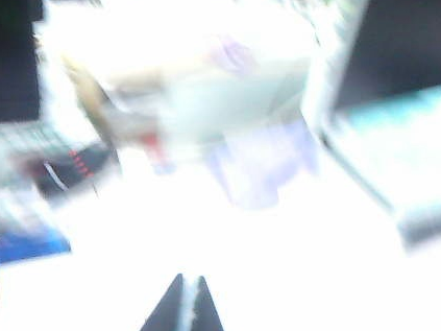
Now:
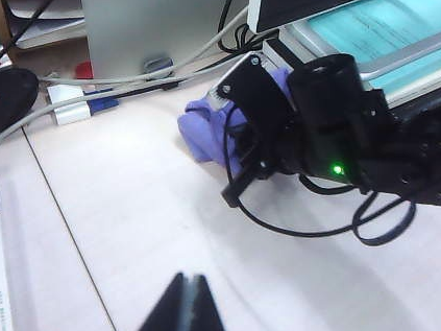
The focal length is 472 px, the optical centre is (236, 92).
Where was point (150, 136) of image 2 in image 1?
[202, 200]
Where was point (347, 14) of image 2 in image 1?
[383, 109]
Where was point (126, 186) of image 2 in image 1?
[180, 243]
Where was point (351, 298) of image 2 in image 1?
out of view
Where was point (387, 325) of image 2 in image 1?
out of view
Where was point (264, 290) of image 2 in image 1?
out of view
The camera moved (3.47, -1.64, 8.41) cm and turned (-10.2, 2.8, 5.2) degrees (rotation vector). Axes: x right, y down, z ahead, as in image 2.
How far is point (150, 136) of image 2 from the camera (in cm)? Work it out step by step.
Match in image 1: (202, 200)
Lens distortion: small
With the camera's turn undone = (202, 200) rotated by (10.2, -2.8, -5.2) degrees = (186, 118)
Parallax in x = 186 - 150 = 36 px
Pixels from centre = 186 - 236 = -50 px
Depth = (focal length * move right - pixels from centre * move ahead) / parallax = (472 * 3.47 - (-50) * 8.41) / 36 = (1637.84 - (-420.5)) / 36 = 2058.34 / 36 = 57.2 cm
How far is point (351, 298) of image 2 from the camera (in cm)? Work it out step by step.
Match in image 1: out of view, so can't triangulate
Depth ≈ 45.4 cm
